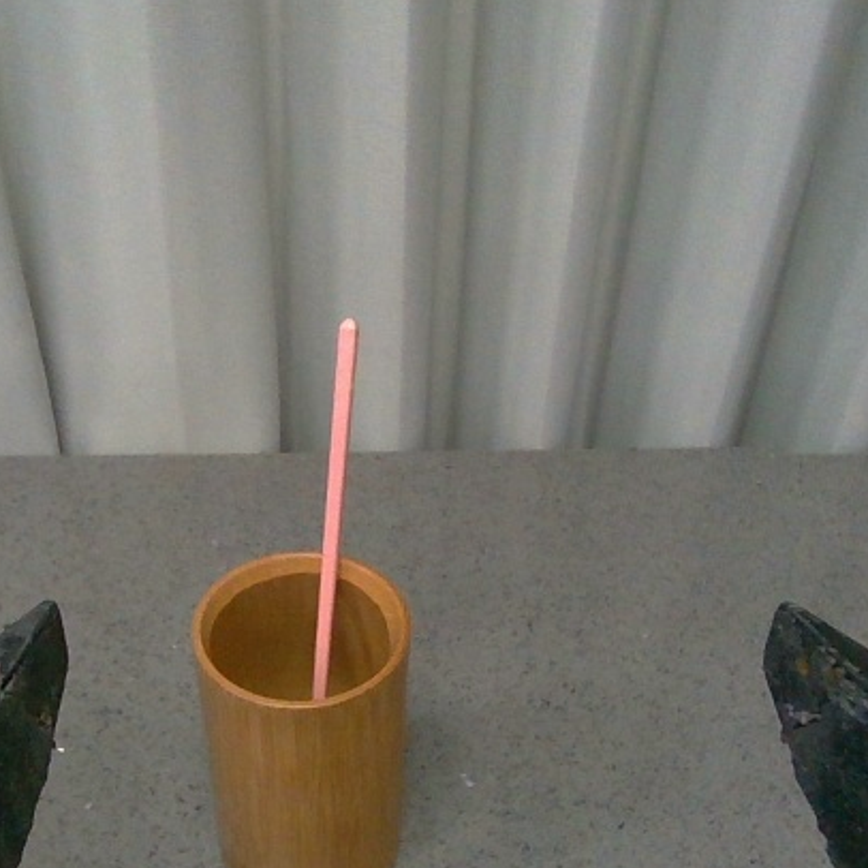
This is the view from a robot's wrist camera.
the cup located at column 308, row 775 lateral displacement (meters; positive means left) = +0.016
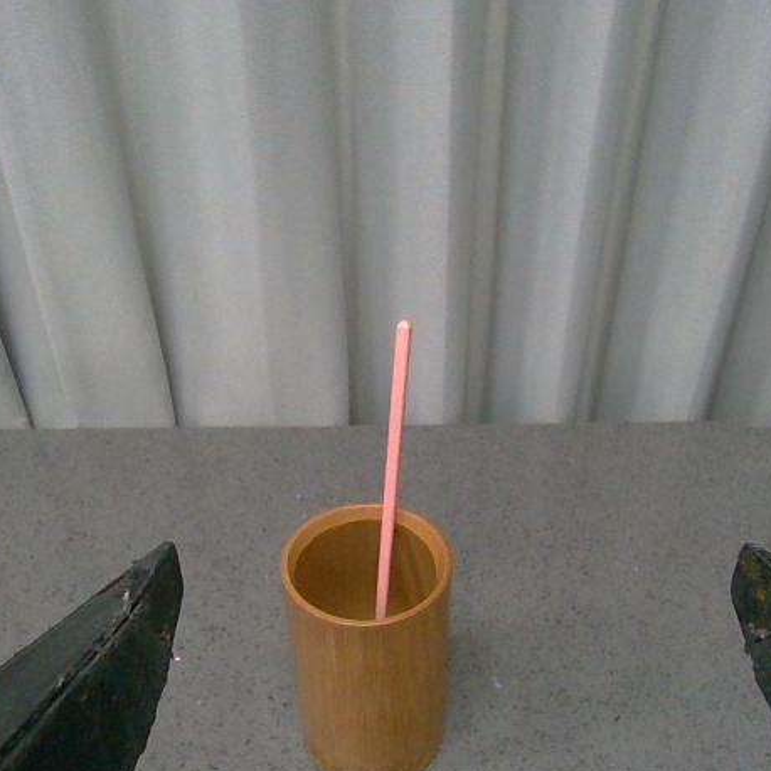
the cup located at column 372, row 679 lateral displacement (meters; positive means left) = +0.016
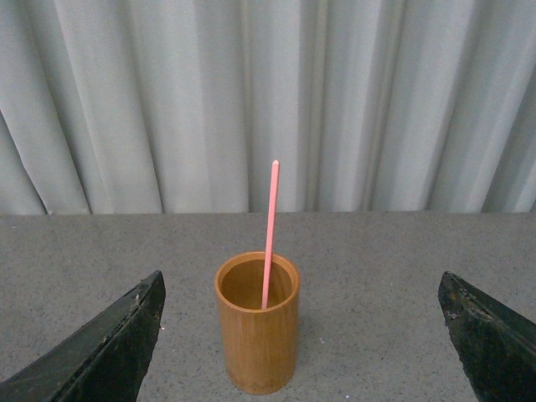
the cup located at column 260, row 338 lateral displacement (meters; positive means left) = +0.016
